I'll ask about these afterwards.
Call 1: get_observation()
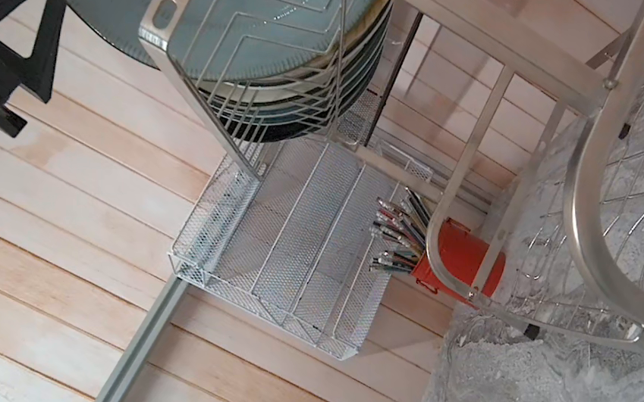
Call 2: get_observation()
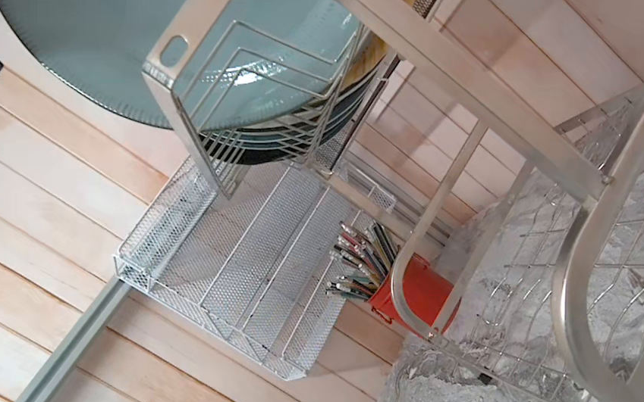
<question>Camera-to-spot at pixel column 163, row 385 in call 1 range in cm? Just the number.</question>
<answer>81.1</answer>
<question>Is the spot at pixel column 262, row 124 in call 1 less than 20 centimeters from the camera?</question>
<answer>No.</answer>
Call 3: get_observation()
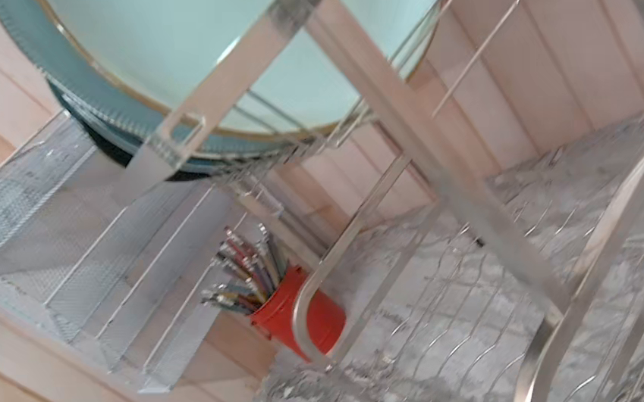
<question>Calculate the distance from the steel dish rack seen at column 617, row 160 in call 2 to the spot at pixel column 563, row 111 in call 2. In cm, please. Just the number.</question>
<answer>51.4</answer>
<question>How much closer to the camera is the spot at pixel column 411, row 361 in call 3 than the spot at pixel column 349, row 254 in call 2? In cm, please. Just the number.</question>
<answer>18.0</answer>
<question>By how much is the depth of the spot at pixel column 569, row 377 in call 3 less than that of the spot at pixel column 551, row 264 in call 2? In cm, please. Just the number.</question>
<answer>15.3</answer>
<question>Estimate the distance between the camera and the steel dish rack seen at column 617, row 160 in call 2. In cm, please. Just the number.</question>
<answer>21.8</answer>
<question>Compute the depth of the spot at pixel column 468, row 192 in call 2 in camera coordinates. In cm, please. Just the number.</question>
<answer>90.3</answer>
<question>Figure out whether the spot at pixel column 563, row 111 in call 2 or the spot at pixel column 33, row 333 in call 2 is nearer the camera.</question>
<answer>spot at pixel column 563, row 111 in call 2</answer>
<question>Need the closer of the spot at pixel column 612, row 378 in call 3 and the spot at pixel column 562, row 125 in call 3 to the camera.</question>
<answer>spot at pixel column 612, row 378 in call 3</answer>
